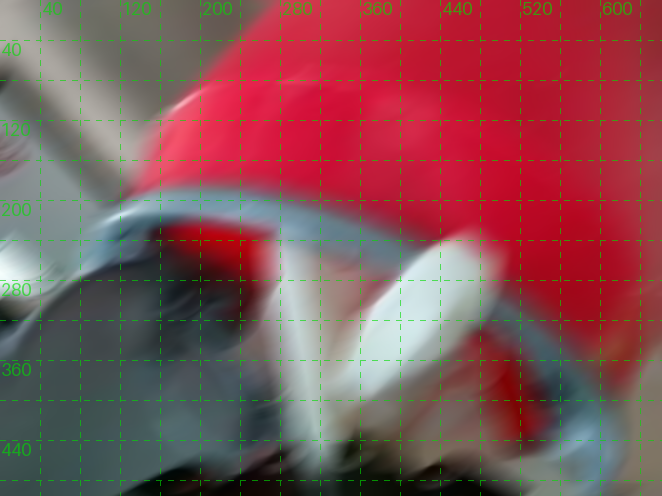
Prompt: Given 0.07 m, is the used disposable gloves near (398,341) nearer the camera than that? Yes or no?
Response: no

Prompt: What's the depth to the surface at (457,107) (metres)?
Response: 0.113

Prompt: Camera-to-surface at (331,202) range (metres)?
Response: 0.106

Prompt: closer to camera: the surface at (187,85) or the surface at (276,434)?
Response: surface at (276,434)

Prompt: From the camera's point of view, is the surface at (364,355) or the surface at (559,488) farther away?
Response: surface at (559,488)

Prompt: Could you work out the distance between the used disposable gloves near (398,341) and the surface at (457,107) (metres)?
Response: 0.053

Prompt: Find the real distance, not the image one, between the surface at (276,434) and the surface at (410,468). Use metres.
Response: 0.087

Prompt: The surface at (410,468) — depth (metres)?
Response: 0.120

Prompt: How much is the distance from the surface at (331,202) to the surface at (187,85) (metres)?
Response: 0.330

